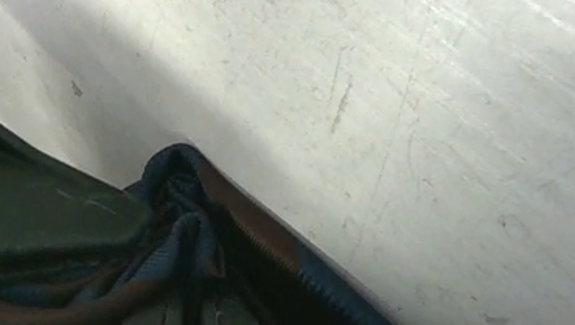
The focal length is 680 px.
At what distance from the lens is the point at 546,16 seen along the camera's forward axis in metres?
0.072

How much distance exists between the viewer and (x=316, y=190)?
112 millimetres

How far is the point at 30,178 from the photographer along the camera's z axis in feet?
0.427

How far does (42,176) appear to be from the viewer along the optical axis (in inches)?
5.16

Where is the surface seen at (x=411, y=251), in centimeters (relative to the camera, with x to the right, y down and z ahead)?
(1.8, 1.3, 10.1)

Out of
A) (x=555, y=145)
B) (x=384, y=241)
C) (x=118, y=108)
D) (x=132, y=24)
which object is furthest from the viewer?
(x=118, y=108)

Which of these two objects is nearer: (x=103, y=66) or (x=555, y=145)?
(x=555, y=145)

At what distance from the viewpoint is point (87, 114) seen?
0.568ft

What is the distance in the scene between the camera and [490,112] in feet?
0.267

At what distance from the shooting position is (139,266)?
13.1 cm

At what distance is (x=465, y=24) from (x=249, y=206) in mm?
61

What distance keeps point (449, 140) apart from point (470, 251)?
0.62 inches

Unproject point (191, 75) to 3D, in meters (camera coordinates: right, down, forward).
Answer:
(-0.018, -0.016, 0.126)

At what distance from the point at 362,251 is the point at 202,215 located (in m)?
0.038

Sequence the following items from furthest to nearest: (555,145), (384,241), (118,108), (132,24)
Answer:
1. (118,108)
2. (132,24)
3. (384,241)
4. (555,145)

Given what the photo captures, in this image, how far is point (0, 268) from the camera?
11.5cm

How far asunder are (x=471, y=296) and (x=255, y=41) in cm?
5.0

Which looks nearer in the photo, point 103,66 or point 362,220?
point 362,220

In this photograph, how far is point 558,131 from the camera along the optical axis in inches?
2.99

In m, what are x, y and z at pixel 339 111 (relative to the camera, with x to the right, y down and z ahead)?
(0.007, -0.007, 0.100)

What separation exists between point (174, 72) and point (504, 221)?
0.070m

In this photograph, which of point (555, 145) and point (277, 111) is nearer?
point (555, 145)

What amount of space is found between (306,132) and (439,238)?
0.026 meters
